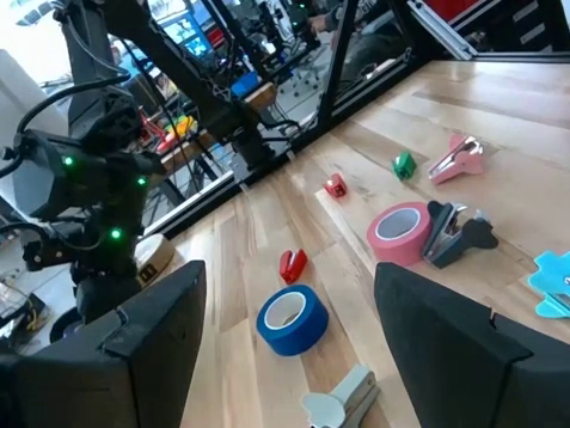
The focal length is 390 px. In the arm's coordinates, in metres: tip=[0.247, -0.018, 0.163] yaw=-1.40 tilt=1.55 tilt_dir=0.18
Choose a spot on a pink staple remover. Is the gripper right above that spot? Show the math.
Pink staple remover: at (463, 159)
Spot straight below the gripper: below the picture
Offset right in the picture ≈ 0.143 m
Offset up in the picture ≈ 0.280 m
Picture right, in the arm's axes = (cos(yaw), sin(yaw)) = (cos(-1.40), sin(-1.40)) = (0.170, -0.985)
Picture up, in the arm's axes = (-sin(yaw), cos(yaw)) = (0.985, 0.170)
Move = offset right × picture right + offset up × picture up = 0.143 × (0.170, -0.985) + 0.280 × (0.985, 0.170) = (0.300, -0.093) m
Target = tip + move = (0.247, -0.018) + (0.300, -0.093) = (0.547, -0.111) m
Distance to move = √(0.300² + (-0.093)²) = 0.314 m
Lined up (within 0.02 m)? 0.314 ≥ 0.02, so no
